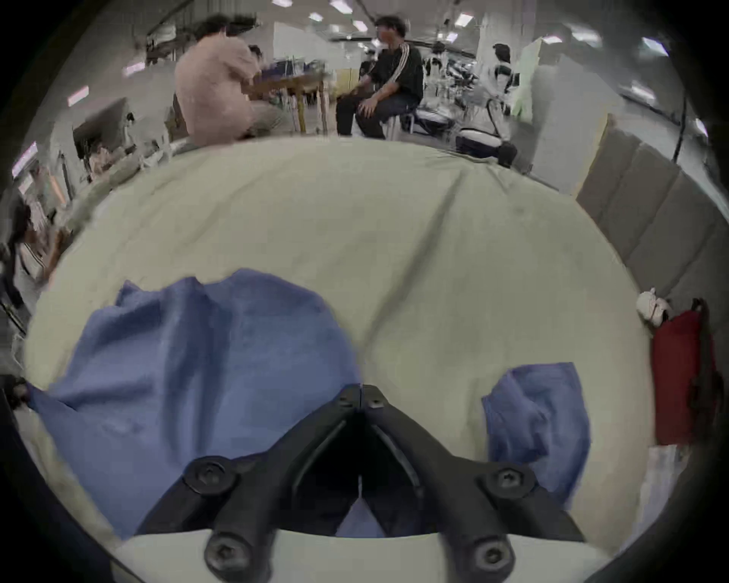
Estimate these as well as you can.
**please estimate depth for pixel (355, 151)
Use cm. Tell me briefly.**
Pixel (355, 151) sits 48.3 cm from the camera.

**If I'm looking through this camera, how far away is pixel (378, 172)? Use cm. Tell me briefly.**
Pixel (378, 172) has a depth from the camera of 39.3 cm.

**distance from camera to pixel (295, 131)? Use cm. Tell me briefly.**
The picture puts pixel (295, 131) at a depth of 126.6 cm.

